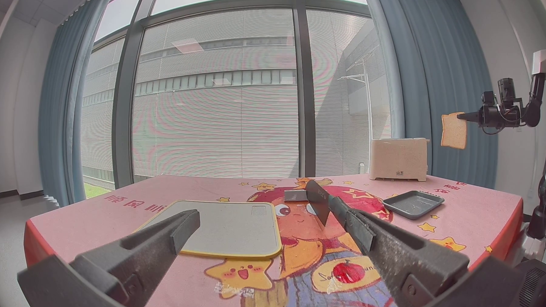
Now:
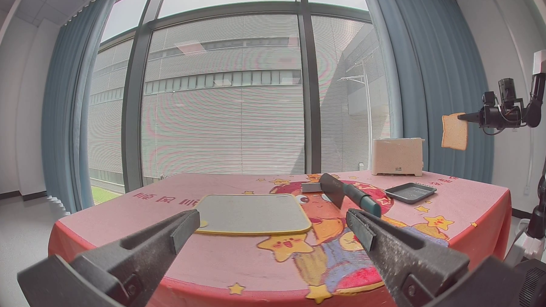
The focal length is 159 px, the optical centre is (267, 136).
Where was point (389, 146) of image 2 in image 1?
[389, 148]
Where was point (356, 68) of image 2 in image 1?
[356, 67]
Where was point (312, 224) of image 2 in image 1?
[283, 247]
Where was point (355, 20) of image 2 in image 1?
[354, 14]
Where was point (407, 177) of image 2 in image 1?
[410, 183]
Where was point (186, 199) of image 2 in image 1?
[154, 204]
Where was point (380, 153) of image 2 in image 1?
[379, 155]
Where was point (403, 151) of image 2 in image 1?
[405, 152]
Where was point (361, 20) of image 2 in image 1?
[360, 14]
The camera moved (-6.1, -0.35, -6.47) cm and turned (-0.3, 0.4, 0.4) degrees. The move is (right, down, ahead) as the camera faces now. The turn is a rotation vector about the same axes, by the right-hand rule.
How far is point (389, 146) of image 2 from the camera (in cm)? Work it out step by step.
Same point in image 1: (389, 148)
Lens distortion: too large to triangulate
Estimated depth ≈ 56.5 cm
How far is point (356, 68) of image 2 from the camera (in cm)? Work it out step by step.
Same point in image 1: (356, 67)
Lens distortion: too large to triangulate
Estimated depth ≈ 107.0 cm
